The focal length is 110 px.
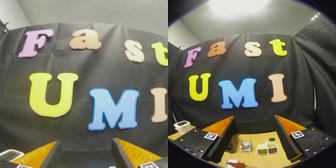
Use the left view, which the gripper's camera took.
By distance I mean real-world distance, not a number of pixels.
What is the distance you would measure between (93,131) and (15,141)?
1.953 ft

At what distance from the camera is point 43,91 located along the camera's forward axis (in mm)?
720

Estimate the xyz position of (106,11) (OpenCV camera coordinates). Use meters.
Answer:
(0.439, -1.661, 1.699)

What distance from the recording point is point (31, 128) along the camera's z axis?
634 mm

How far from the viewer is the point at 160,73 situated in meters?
0.786

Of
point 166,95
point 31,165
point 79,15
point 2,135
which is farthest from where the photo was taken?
point 79,15

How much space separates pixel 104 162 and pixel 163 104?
681 mm

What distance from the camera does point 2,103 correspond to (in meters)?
0.660

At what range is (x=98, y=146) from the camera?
62.3cm

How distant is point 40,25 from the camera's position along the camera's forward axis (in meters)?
0.927

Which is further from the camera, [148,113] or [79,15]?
[79,15]

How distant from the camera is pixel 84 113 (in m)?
0.698

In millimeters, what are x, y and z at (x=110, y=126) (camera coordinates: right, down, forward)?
(178, 326, 673)

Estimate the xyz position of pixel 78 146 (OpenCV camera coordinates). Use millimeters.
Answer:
(-39, 465, 618)

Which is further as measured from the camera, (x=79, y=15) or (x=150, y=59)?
(x=79, y=15)

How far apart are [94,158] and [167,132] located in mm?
679

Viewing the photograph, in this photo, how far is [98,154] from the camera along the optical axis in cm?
60.0

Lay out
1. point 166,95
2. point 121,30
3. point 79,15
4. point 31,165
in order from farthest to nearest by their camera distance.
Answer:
1. point 79,15
2. point 121,30
3. point 166,95
4. point 31,165

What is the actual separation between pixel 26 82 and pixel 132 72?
0.811m

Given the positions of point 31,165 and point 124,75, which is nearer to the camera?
point 31,165

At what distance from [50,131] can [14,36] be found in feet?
3.545

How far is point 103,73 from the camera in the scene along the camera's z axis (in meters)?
0.779

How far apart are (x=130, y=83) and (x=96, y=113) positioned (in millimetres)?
355
